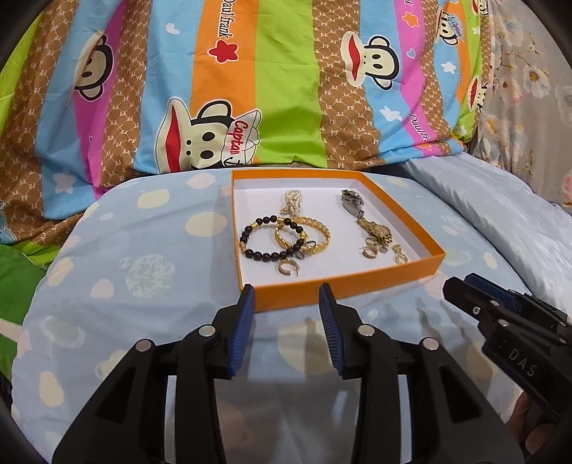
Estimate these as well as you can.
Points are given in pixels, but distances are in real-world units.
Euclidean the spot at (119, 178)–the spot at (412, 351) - 501 mm
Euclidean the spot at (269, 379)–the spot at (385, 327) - 99 mm
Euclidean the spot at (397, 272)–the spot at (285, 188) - 204 mm
